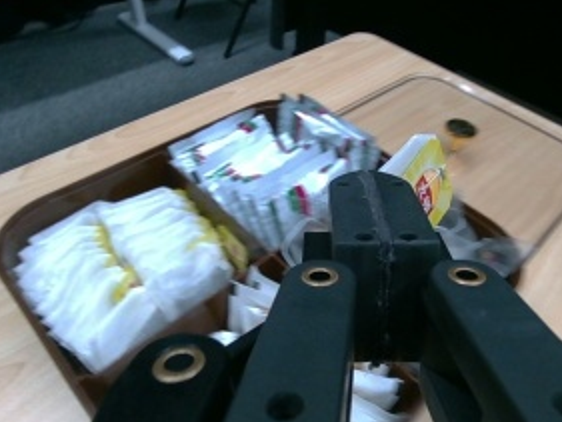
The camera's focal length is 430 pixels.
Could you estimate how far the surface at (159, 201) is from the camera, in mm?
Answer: around 331 millimetres
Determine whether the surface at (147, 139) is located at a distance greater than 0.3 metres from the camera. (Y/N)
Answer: Y
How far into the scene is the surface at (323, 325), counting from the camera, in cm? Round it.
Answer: around 7 centimetres
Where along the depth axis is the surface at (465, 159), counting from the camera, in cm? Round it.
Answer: around 43 centimetres
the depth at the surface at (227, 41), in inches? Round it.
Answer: around 83 inches
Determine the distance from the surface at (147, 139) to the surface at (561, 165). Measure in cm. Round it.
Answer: around 43 centimetres
